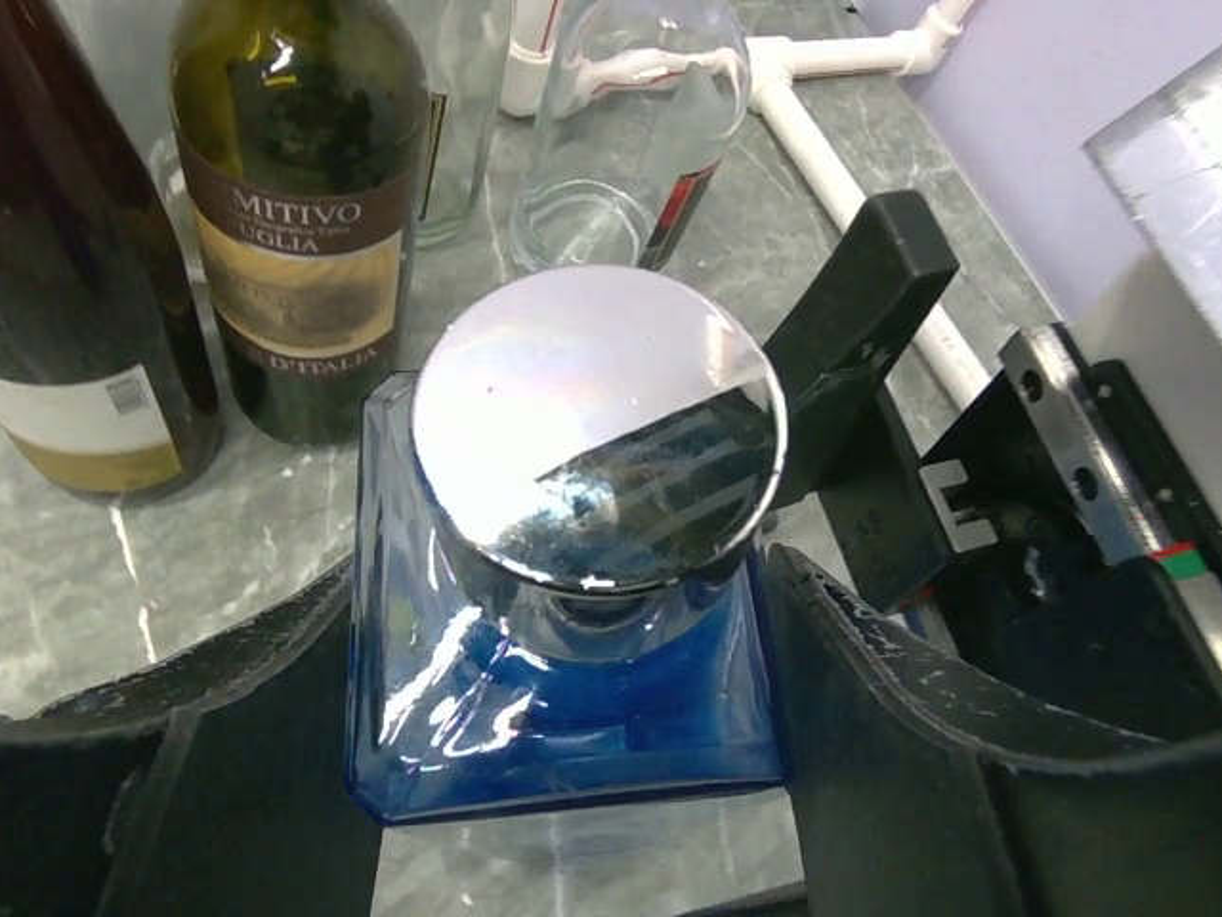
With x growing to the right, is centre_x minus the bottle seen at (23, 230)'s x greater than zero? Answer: yes
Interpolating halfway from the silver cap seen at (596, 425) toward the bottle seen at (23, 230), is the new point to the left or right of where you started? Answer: left
